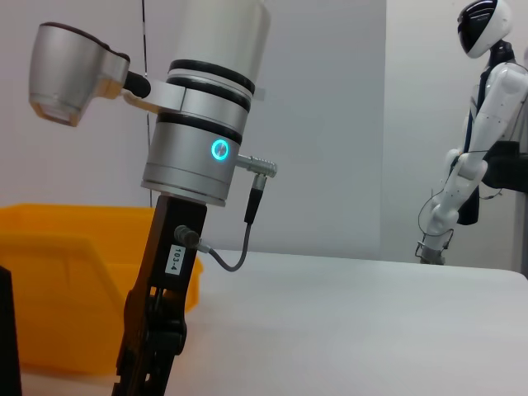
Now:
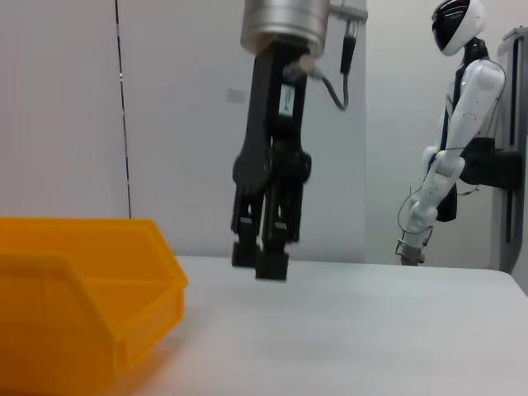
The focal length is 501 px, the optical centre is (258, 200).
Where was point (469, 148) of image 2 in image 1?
[493, 151]
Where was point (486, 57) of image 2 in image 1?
[512, 60]
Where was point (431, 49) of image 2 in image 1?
[457, 50]
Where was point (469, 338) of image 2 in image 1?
[474, 333]
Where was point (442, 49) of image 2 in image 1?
[467, 51]
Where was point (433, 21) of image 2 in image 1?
[459, 23]
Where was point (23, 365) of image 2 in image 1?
[47, 339]
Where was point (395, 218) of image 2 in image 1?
[416, 220]
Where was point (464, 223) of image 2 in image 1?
[486, 228]
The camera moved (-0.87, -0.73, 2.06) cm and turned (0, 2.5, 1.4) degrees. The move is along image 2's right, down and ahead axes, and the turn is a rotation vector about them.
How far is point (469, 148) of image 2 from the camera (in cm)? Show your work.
Same point in image 1: (493, 151)
Lens distortion: small
Corrected for the turn = (493, 151) rotated by (0, -2.5, -1.4) degrees = (466, 147)
Shift in x = 466 - 469 = -3 px, too small to triangulate
Depth by eye: about 191.7 cm
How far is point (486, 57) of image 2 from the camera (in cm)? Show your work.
Same point in image 1: (512, 60)
Lens distortion: small
Corrected for the turn = (512, 60) rotated by (0, -2.5, -1.4) degrees = (482, 57)
Shift in x = 482 - 486 = -4 px, too small to triangulate
Depth by eye: about 191.3 cm
